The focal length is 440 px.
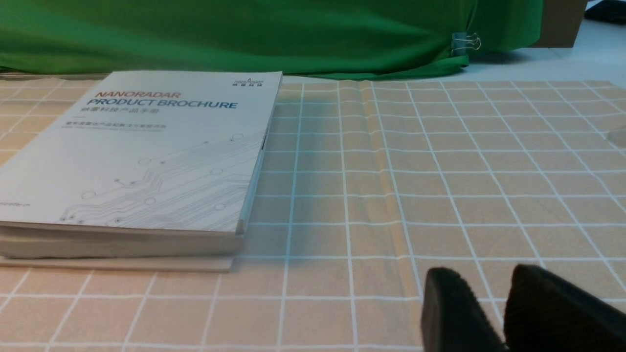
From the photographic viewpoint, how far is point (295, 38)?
578 millimetres

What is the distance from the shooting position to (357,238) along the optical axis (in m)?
0.333

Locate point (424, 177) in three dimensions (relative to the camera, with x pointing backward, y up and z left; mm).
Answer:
(-394, 6, -91)

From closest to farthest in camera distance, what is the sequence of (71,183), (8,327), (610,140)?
(8,327) → (71,183) → (610,140)

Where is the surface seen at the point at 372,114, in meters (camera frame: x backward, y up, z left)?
(-0.497, 0.078, -0.056)

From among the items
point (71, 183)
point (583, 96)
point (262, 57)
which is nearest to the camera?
point (71, 183)

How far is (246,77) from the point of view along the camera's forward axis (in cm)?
50.6

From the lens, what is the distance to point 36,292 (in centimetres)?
29.9

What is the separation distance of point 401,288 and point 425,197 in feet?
0.337

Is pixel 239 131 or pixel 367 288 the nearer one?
pixel 367 288

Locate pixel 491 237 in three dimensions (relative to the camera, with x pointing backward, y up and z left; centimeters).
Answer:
(-32.8, -3.9, -12.5)

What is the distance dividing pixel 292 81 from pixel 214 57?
115 millimetres

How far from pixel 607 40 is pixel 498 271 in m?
0.534

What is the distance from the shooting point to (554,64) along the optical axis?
1.932 ft

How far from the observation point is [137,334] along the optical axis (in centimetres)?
27.0

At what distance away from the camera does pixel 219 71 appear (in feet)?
1.974

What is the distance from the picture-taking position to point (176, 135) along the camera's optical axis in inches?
15.98

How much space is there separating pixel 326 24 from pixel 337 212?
0.303 meters

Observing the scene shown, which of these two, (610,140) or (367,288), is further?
(610,140)

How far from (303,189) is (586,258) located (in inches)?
8.61

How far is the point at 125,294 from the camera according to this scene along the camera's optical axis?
296 mm

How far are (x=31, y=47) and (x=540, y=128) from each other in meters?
0.651

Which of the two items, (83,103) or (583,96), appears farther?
(583,96)
